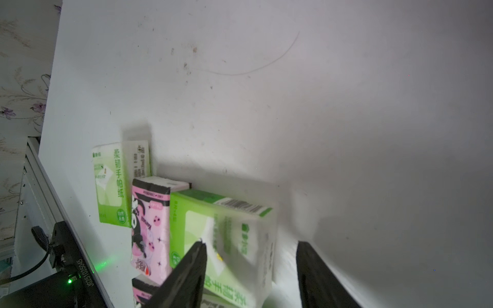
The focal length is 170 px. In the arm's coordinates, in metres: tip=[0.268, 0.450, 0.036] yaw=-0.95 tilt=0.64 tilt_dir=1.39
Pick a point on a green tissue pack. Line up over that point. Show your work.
Green tissue pack: at (235, 226)
Where the gripper would land: (247, 251)
Error right in the picture: about -0.007 m
Error up in the picture: about 0.013 m
Picture right, in the arm's axes = (cos(yaw), sin(yaw)) = (cos(-0.95), sin(-0.95)) = (0.582, -0.813)
Picture up, in the arm's axes = (-sin(yaw), cos(yaw)) = (0.813, 0.582)
Move = error right * picture right + error up * picture up = -0.007 * (0.582, -0.813) + 0.013 * (0.813, 0.582) = (0.006, 0.013) m
Target = tip + move = (0.268, 0.450) + (0.006, 0.013) = (0.274, 0.463) m
Length of the move = sqrt(0.006^2 + 0.013^2) = 0.014 m
Already lined up (within 0.02 m)? 0.014 < 0.02, so yes
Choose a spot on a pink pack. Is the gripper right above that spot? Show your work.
Pink pack: at (153, 188)
Where the gripper would land: (247, 251)
Error right in the picture: about -0.079 m
Error up in the picture: about 0.025 m
Picture right, in the arm's axes = (cos(yaw), sin(yaw)) = (cos(-0.95), sin(-0.95)) = (0.582, -0.813)
Picture up, in the arm's axes = (-sin(yaw), cos(yaw)) = (0.813, 0.582)
Move = error right * picture right + error up * picture up = -0.079 * (0.582, -0.813) + 0.025 * (0.813, 0.582) = (-0.026, 0.079) m
Target = tip + move = (0.268, 0.450) + (-0.026, 0.079) = (0.242, 0.529) m
Length of the move = sqrt((-0.026)^2 + 0.079^2) = 0.083 m
Lined up (within 0.02 m)? 0.083 >= 0.02, so no
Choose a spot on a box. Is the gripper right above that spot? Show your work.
Box: at (120, 159)
Where the gripper would land: (247, 251)
Error right in the picture: about -0.122 m
Error up in the picture: about 0.044 m
Picture right, in the arm's axes = (cos(yaw), sin(yaw)) = (cos(-0.95), sin(-0.95)) = (0.582, -0.813)
Picture up, in the arm's axes = (-sin(yaw), cos(yaw)) = (0.813, 0.582)
Move = error right * picture right + error up * picture up = -0.122 * (0.582, -0.813) + 0.044 * (0.813, 0.582) = (-0.035, 0.125) m
Target = tip + move = (0.268, 0.450) + (-0.035, 0.125) = (0.233, 0.575) m
Length of the move = sqrt((-0.035)^2 + 0.125^2) = 0.130 m
Lined up (within 0.02 m)? 0.130 >= 0.02, so no
